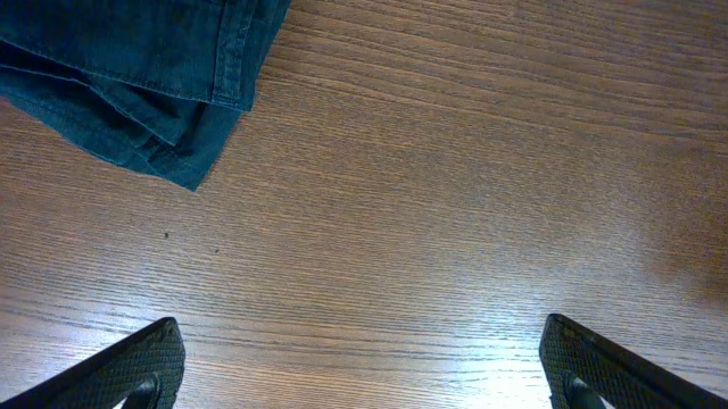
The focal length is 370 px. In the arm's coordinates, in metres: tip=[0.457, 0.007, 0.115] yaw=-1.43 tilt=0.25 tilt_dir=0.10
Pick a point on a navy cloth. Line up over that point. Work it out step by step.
Navy cloth: pixel (132, 72)
Where the gripper would land: (360, 220)
Gap right in the picture ≈ -0.100 m
Gap up in the picture ≈ 0.075 m
Picture right, in the arm's axes = (cos(yaw), sin(yaw)) = (cos(-1.43), sin(-1.43)) = (0.140, -0.990)
Picture up, in the arm's axes = (-sin(yaw), cos(yaw)) = (0.990, 0.140)
Move = gap right × picture right + gap up × picture up = -0.100 × (0.140, -0.990) + 0.075 × (0.990, 0.140) = (0.060, 0.110) m
Goal = tip + move = (0.457, 0.007) + (0.060, 0.110) = (0.517, 0.117) m
Distance to move = √(0.060² + 0.110²) = 0.125 m
Lined up before the move (within 0.02 m)? 0.125 ≥ 0.02, so no
